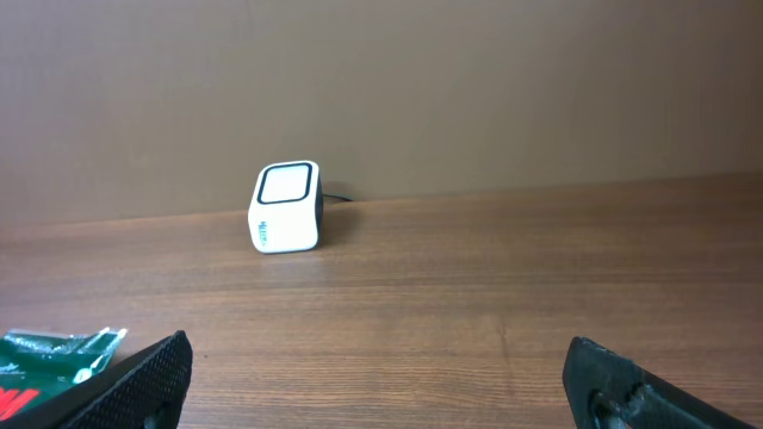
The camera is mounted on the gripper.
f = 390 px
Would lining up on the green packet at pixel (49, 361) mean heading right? No.
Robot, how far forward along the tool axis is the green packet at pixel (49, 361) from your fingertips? Still 18.9 cm.
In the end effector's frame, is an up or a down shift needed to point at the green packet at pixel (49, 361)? It's down in the gripper's frame.
